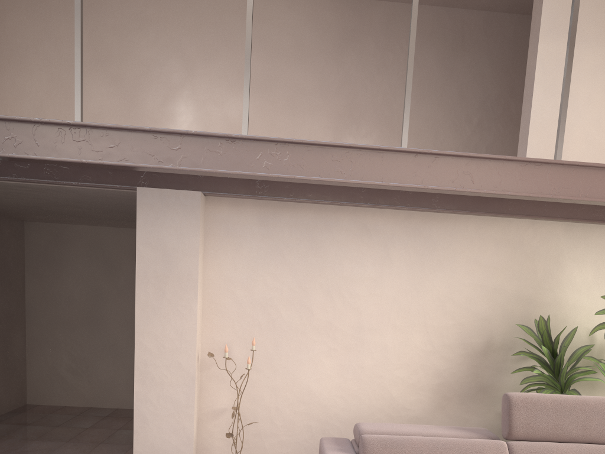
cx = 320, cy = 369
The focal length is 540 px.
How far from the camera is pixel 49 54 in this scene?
16.6ft

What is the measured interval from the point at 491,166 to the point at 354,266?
110 cm

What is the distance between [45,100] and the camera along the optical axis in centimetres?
511

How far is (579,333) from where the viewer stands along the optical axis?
385 cm

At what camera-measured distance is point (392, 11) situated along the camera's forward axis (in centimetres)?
517

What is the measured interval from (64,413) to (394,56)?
4.98 metres

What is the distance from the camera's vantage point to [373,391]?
3.82 metres

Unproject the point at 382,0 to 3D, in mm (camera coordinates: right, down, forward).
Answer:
(594, -3548, 5139)

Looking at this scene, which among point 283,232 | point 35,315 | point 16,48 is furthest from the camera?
point 35,315

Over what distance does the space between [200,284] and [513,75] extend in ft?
13.1

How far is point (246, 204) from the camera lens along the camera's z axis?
11.8 ft

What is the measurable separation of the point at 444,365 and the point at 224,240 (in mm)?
1761

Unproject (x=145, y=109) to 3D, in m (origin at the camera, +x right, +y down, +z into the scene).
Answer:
(-1.69, -2.51, 5.17)

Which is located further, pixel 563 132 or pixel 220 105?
pixel 220 105

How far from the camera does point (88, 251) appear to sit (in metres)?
5.88

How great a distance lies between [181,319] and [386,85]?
11.2 feet

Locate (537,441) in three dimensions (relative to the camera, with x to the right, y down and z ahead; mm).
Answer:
(1203, 393, 2964)

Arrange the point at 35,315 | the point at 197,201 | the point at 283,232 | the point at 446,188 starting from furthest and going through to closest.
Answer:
the point at 35,315 > the point at 283,232 > the point at 197,201 > the point at 446,188

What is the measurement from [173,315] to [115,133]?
112 cm

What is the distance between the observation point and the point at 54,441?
15.5 ft

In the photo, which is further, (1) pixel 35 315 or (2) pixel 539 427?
(1) pixel 35 315

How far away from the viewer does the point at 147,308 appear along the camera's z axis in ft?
11.4

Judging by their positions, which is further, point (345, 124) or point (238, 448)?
point (345, 124)
